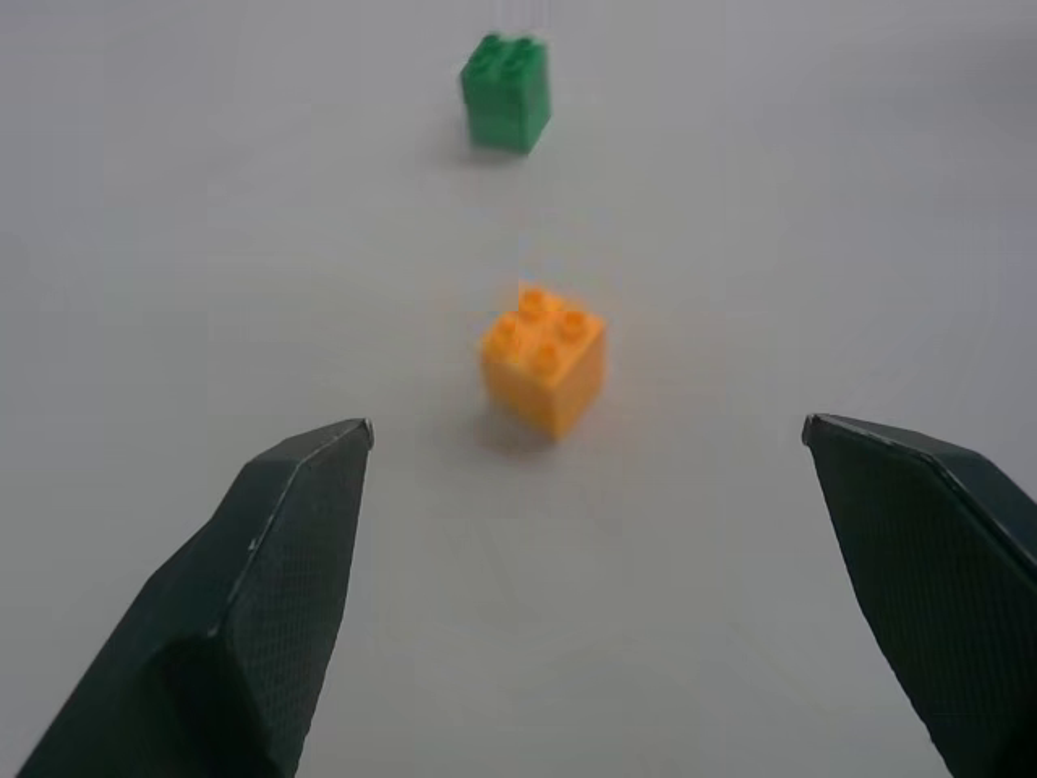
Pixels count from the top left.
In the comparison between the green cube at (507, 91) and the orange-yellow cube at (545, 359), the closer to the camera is the orange-yellow cube.
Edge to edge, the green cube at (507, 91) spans 40 millimeters.
